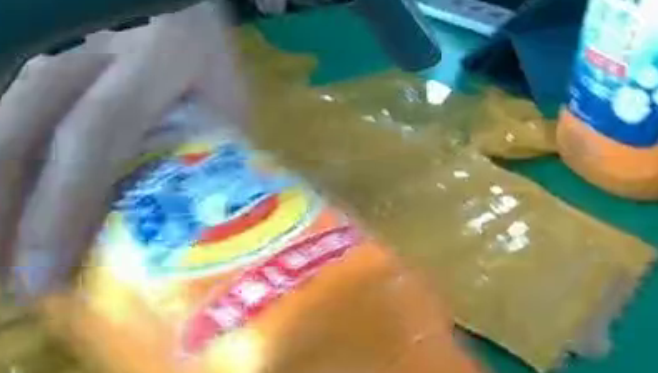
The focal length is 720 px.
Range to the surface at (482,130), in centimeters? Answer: 44.5 centimeters
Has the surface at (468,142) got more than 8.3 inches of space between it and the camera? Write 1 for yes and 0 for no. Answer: 1
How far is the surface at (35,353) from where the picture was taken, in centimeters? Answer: 26.5 centimeters
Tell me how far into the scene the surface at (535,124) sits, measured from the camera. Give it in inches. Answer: 17.5 inches
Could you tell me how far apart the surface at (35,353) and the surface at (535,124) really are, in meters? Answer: 0.308 meters
